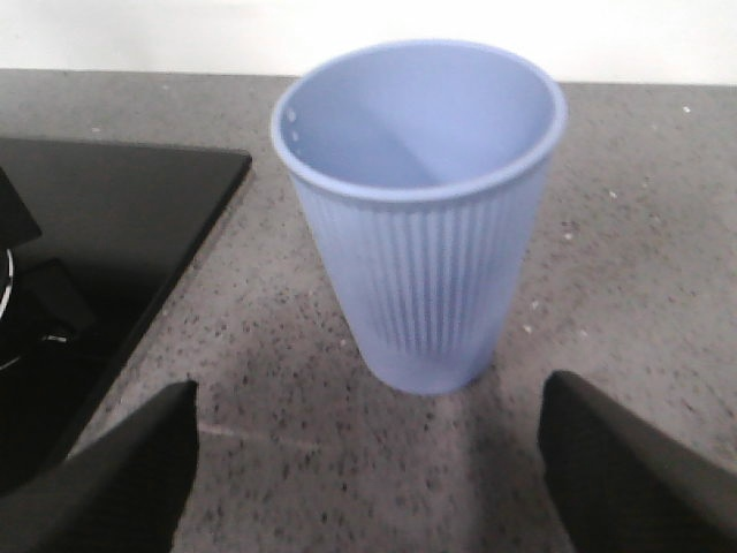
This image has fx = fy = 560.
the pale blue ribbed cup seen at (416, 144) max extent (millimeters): 104
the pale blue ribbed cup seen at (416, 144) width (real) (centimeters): 7.3
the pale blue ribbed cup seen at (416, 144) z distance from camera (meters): 0.201
